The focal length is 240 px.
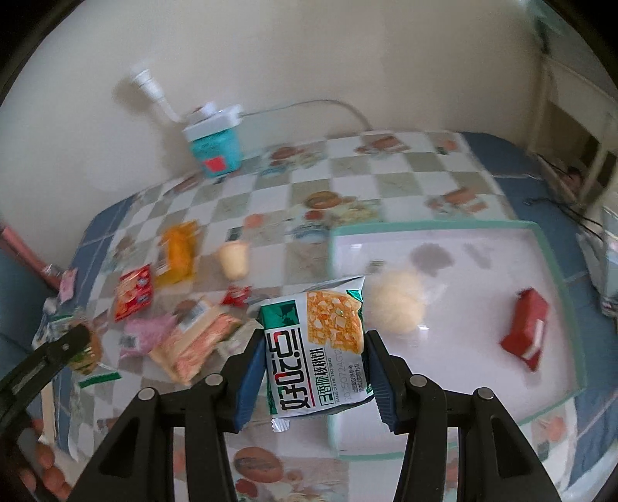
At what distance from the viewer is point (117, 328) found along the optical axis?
0.281 m

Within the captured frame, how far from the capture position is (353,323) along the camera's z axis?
0.108 meters

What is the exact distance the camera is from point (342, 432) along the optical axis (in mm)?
176

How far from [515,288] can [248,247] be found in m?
0.347

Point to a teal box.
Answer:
[214,148]

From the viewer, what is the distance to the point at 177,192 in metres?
0.438

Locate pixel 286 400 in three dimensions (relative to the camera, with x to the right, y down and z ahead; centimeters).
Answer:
(-1.2, 6.0, 10.0)

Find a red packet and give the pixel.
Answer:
[527, 328]

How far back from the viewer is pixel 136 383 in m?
0.229

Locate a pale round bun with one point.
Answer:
[395, 307]

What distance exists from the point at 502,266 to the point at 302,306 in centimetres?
26.4

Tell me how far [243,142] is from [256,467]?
0.548 metres

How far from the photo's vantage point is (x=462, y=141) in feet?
1.157

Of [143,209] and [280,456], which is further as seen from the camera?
[143,209]

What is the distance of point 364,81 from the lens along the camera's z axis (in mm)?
333

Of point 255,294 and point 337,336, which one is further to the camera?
point 255,294

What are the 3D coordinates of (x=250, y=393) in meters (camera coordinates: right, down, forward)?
(-0.024, 0.046, 0.080)

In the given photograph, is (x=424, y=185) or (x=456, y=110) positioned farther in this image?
(x=456, y=110)

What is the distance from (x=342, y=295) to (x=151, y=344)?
241 millimetres

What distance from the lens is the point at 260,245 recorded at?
307mm
